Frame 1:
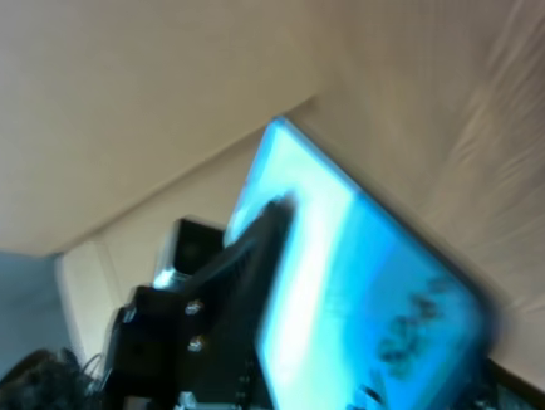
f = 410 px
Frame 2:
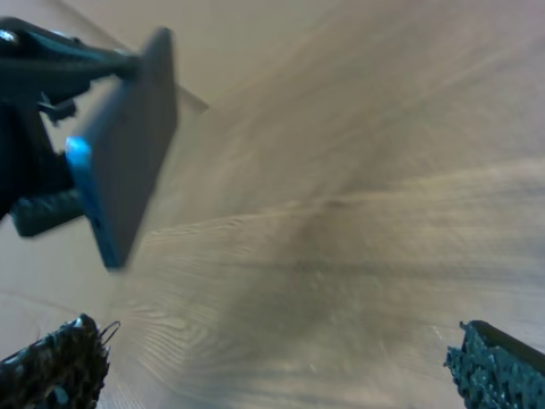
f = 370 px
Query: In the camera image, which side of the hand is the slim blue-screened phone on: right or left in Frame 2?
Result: Left.
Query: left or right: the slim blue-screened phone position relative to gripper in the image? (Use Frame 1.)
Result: Right.
